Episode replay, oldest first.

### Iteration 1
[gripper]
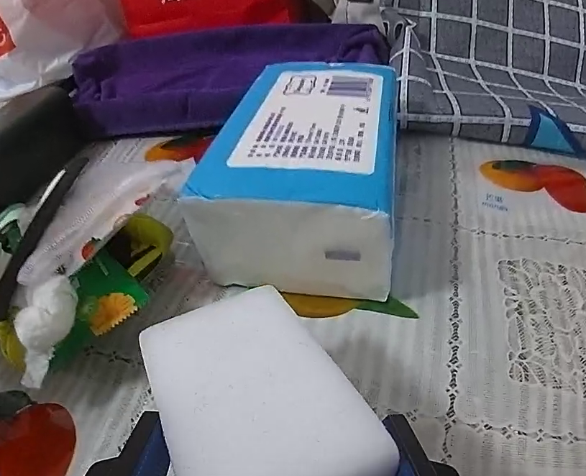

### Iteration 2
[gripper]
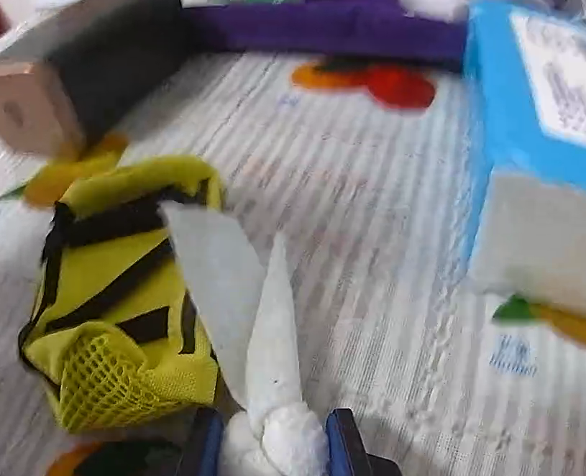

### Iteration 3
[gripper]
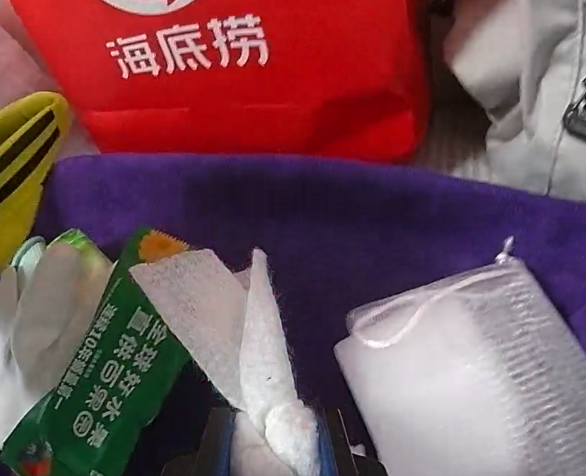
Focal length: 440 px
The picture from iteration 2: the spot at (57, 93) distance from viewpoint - 190 millimetres
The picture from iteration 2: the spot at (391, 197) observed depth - 184 millimetres
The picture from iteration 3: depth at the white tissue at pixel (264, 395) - 125 millimetres
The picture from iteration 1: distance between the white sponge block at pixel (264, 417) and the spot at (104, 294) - 110 millimetres
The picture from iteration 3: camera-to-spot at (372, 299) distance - 195 millimetres
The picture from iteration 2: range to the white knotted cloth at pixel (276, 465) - 101 millimetres
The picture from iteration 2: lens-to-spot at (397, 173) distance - 194 millimetres
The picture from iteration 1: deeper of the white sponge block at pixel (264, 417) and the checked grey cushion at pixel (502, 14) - the checked grey cushion
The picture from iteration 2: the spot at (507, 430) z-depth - 115 millimetres
